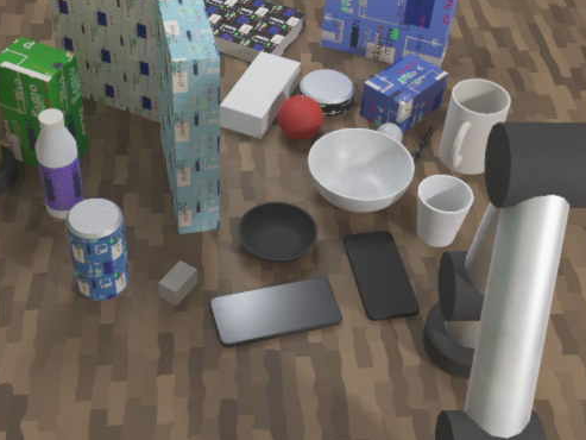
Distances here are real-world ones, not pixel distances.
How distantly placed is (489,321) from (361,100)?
1.998ft

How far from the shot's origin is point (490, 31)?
1575 mm

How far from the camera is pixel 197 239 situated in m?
1.192

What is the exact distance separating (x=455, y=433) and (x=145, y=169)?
638 millimetres

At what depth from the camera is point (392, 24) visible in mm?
1439

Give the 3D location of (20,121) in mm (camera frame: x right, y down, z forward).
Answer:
(-374, -135, 1215)

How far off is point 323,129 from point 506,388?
2.078ft

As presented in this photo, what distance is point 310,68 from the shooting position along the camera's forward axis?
1470 mm

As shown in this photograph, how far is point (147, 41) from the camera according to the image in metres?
1.250

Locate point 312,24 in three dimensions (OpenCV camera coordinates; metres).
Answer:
(0.033, -0.343, 1.559)

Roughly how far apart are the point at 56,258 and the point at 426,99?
1.968ft

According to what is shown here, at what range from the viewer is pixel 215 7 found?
152.2 cm

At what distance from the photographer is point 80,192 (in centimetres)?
119.2

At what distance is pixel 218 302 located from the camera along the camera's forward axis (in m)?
1.111

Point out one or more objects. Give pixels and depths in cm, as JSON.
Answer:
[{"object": "can", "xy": [98, 249], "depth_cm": 103.8}, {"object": "bowl", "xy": [277, 231], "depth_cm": 120.6}]
